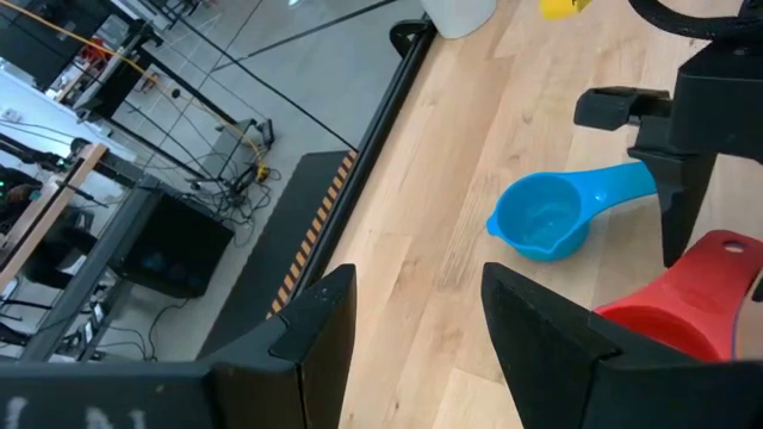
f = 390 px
Determine the left-right offset of the light blue cup near (550, 204) from the fingertips. I need it in centimetres. A rough figure will do. Number only. Count right as positive.
13
How far must the end effector move forward until its tips are level with the light blue cup near (550, 204)? I need it in centimetres. A rough figure will do. Number only.
23
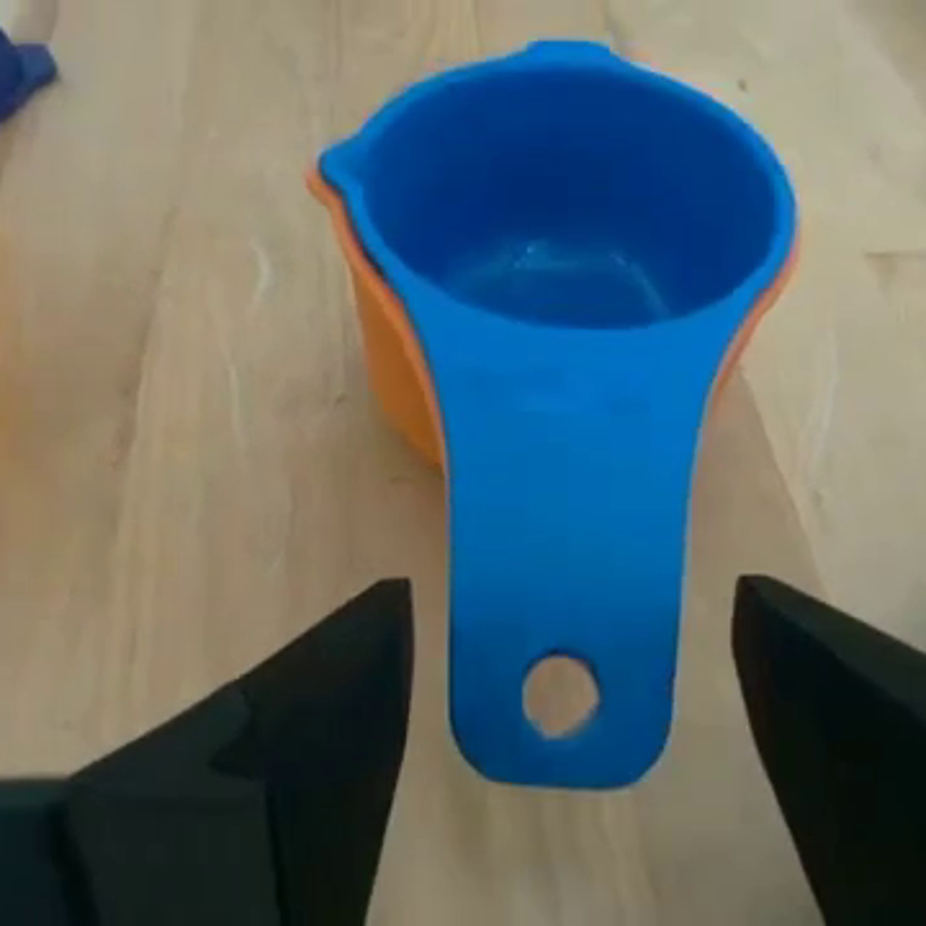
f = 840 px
How far must the end effector move forward until its tips are level with the blue measuring cup near (556, 194)? I need it in centimetres. A rough figure will do. Number only.
9
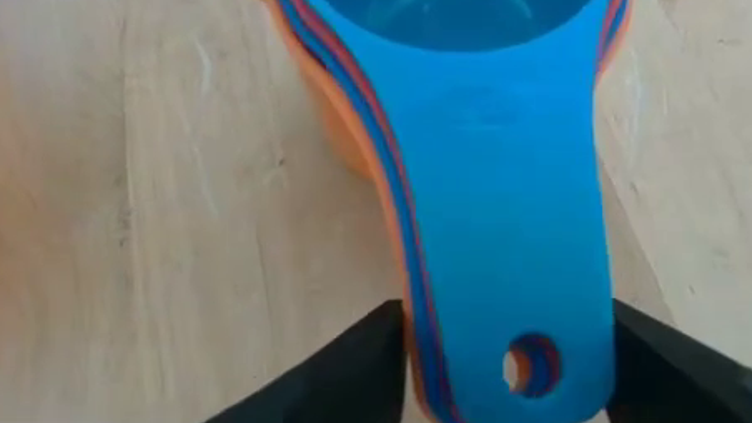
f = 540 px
How far must the end effector move forward until its tips are level with the blue cup near (466, 10)? I need it in centimetres. A rough figure will do. Number only.
4
